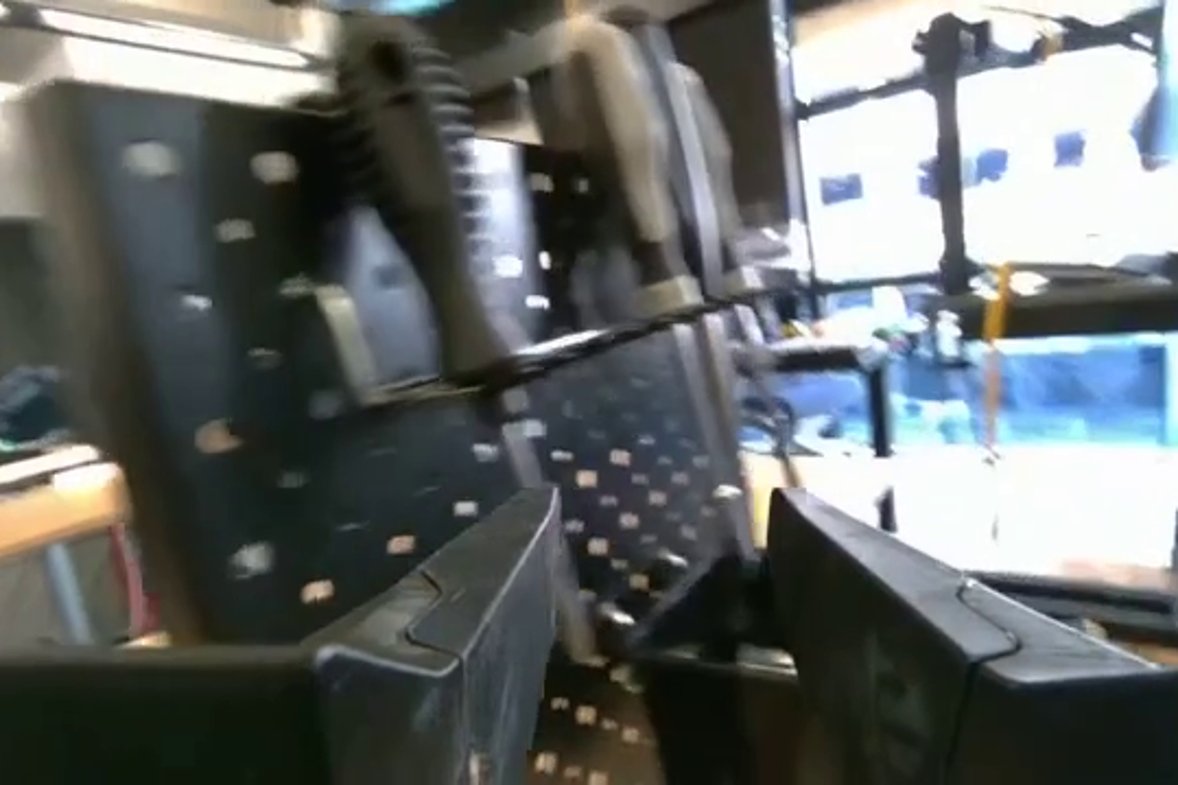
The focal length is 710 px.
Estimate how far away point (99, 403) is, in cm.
12.9
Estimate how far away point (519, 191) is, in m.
0.225
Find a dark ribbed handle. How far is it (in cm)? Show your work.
Position in the image: (407, 130)
Endpoints: (375, 204), (480, 180)
Apparent size = √((480 - 375)² + (204 - 180)²) = 108 px
True size ≈ 2.5 cm
Depth = focal length × true size / apparent size = 710 × 2.5 / 108 = 16.4 cm
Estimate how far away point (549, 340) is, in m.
0.232
